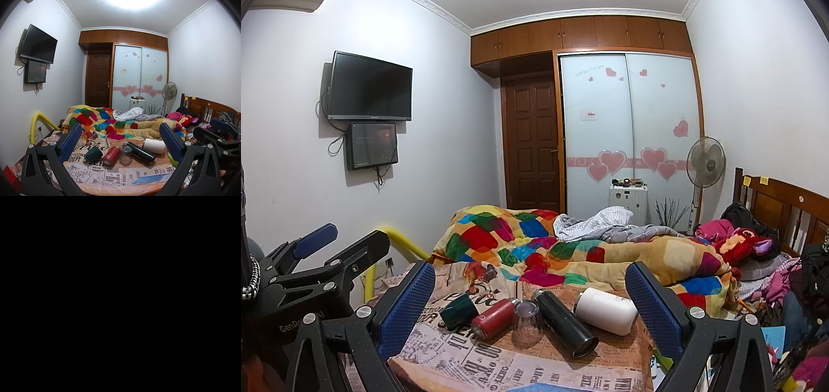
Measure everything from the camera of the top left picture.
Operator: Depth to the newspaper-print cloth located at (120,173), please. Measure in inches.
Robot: 13.0
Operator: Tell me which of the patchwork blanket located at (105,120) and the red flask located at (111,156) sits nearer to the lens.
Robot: red flask
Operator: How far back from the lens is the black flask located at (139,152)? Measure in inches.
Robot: 16.7
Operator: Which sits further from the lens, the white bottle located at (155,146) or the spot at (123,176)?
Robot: white bottle located at (155,146)
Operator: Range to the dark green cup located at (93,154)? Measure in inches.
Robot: 15.5
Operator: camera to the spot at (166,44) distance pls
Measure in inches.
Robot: 84.6
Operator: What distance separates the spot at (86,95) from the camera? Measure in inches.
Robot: 117.9
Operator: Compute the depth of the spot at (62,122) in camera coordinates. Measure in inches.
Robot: 65.4
